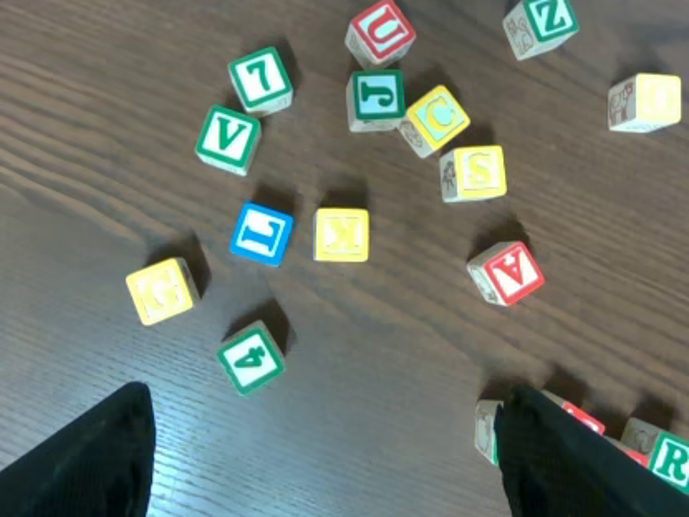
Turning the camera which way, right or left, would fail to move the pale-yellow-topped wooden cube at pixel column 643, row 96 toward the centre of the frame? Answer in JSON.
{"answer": "left"}
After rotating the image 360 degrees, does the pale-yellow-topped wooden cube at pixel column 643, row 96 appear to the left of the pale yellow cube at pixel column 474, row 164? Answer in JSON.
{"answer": "no"}
